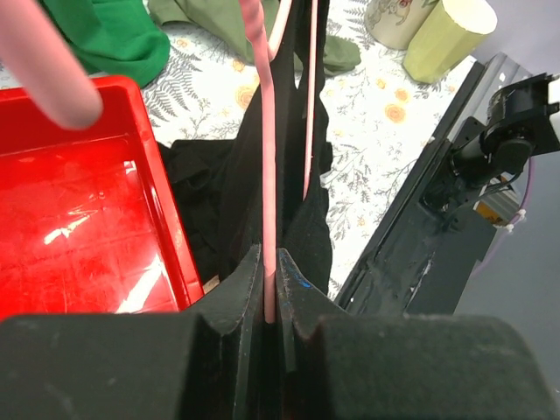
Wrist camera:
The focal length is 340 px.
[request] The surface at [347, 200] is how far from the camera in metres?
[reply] 0.438 metres
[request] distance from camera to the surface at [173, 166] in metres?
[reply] 0.369 metres
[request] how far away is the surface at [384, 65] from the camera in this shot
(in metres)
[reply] 0.544 metres
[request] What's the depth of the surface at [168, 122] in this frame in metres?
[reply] 0.417 metres
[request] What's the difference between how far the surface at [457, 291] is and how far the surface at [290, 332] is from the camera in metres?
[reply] 0.361 metres
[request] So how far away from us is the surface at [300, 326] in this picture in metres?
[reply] 0.065 metres
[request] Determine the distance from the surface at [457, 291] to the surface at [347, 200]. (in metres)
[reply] 0.180 metres
